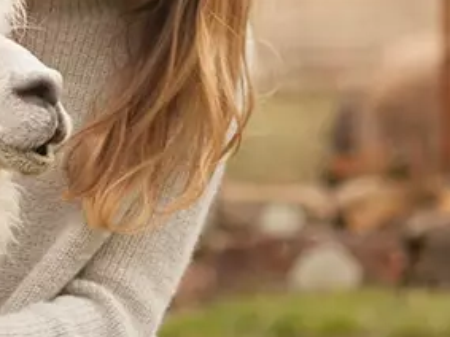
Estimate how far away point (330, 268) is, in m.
7.39
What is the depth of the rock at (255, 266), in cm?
743.4
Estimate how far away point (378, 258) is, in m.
7.42
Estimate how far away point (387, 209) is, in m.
7.91
